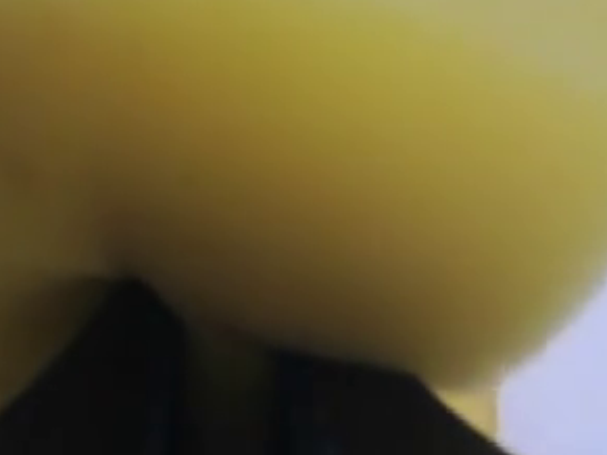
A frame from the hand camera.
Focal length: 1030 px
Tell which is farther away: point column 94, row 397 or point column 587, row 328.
point column 587, row 328
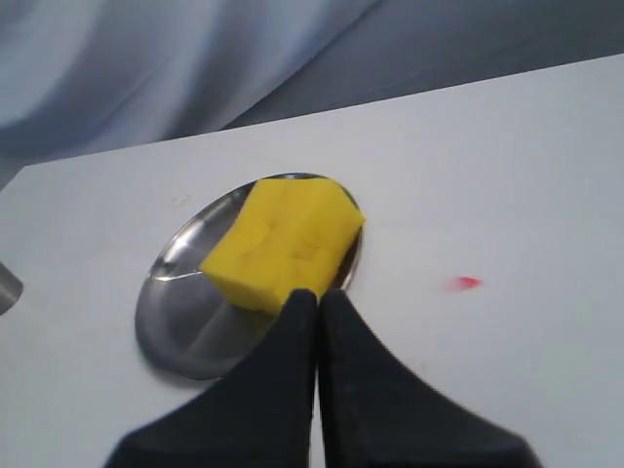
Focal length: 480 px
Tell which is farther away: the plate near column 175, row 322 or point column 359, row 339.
the plate near column 175, row 322
